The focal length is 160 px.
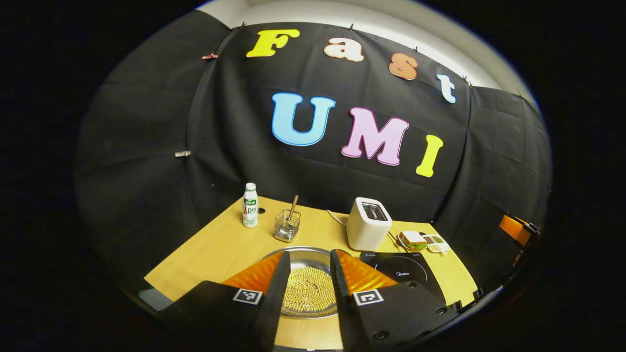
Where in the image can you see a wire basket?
(286, 226)

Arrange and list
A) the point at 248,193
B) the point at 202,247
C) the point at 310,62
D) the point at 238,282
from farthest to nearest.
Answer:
the point at 310,62 → the point at 248,193 → the point at 202,247 → the point at 238,282

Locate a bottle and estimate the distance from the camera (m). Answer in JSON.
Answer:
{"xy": [250, 211], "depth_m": 0.563}

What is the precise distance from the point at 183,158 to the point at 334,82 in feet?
3.316

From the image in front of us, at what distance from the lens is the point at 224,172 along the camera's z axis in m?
0.900

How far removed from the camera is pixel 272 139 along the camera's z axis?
0.857 meters

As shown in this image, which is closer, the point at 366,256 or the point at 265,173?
the point at 366,256

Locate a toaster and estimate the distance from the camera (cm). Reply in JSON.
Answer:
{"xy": [368, 231], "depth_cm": 52.3}

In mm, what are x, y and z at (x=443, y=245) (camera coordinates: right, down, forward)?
(673, 407, 555)

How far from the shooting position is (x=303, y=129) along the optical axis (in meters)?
0.844

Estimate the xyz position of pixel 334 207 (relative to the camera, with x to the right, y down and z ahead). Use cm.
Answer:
(13.5, 22.3, 99.9)

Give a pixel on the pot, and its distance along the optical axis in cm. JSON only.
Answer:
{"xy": [307, 287], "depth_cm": 34.0}

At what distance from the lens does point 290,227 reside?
531mm

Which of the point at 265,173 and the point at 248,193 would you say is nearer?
the point at 248,193

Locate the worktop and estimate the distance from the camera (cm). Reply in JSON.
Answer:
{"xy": [216, 250], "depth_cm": 41.0}

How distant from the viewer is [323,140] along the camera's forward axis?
2.835 feet

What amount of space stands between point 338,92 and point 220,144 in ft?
2.496

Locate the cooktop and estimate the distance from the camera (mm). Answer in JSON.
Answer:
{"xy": [402, 268], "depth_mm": 387}

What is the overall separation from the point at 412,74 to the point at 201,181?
62.20 inches

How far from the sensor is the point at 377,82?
74.8 centimetres

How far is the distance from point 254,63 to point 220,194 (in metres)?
0.967

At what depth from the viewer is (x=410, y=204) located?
3.270ft

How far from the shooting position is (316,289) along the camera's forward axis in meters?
0.337
